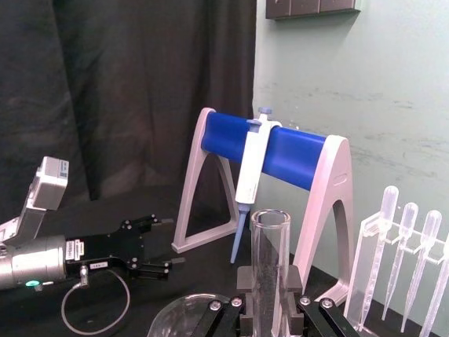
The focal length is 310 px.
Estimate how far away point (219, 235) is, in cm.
66.8
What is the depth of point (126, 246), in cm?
42.6
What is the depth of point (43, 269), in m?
0.368
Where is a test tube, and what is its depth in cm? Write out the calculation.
Pixel: (268, 290)
Edges: (252, 274), (287, 274)
Span in the image = 287 - 252 = 35 px
Real span ≈ 1.6 cm
Distance = focal length × real span / span in the image = 310 × 1.6 / 35 = 14.2 cm
